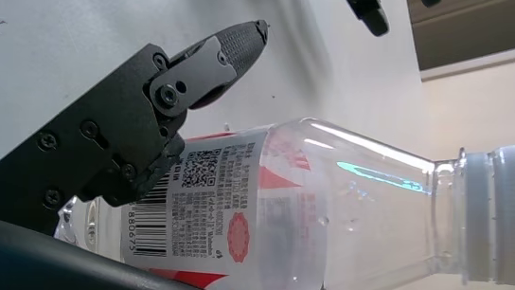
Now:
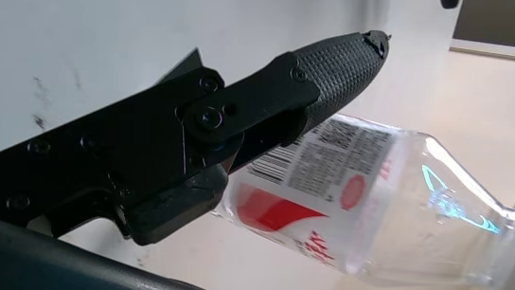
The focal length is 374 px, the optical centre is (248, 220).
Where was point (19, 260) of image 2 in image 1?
on the gripper
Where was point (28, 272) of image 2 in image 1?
on the gripper
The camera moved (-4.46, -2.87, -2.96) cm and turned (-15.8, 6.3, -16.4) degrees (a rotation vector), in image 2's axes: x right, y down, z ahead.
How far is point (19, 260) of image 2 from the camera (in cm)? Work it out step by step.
Match in image 1: it moves with the camera, so can't triangulate
Estimated depth ≈ 5.1 cm
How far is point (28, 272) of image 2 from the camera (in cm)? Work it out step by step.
Match in image 1: it moves with the camera, so can't triangulate
Estimated depth ≈ 5.1 cm
